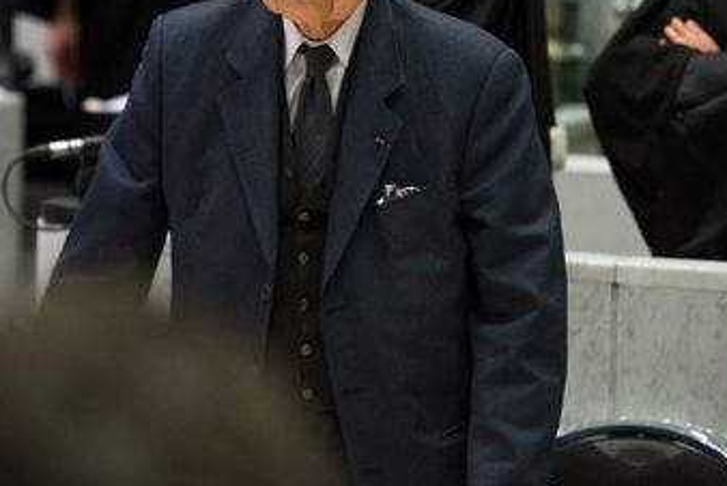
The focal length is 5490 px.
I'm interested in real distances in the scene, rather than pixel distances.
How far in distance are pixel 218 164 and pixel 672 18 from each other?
341cm

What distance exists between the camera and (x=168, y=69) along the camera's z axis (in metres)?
7.95

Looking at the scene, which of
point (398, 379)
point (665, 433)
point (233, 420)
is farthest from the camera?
point (665, 433)

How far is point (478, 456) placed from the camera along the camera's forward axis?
298 inches

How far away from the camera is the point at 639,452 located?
9.35 metres

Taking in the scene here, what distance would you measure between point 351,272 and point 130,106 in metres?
0.51

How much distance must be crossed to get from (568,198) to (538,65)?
7.76 feet

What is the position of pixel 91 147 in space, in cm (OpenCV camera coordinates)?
(-49, -17, 978)

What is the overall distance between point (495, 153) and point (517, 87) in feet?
0.43

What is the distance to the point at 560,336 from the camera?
7607 mm

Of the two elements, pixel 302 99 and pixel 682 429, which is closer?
pixel 302 99

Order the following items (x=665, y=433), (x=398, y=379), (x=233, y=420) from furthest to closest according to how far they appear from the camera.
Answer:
(x=665, y=433) → (x=398, y=379) → (x=233, y=420)

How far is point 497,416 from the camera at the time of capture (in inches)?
297

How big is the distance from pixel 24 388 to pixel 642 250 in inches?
395

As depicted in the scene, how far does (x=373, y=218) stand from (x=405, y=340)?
0.18 meters

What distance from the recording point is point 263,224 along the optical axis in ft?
25.1

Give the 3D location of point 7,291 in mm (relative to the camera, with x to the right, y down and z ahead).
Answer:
(-191, 26, 2947)

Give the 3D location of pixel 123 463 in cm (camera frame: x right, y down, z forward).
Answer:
(-12, 11, 264)

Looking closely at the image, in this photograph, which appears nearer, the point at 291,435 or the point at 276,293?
the point at 291,435

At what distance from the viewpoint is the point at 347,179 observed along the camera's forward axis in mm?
7652

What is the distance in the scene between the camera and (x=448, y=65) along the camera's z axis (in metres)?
7.78

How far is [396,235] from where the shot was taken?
25.0 feet

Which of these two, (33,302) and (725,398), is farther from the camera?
(725,398)
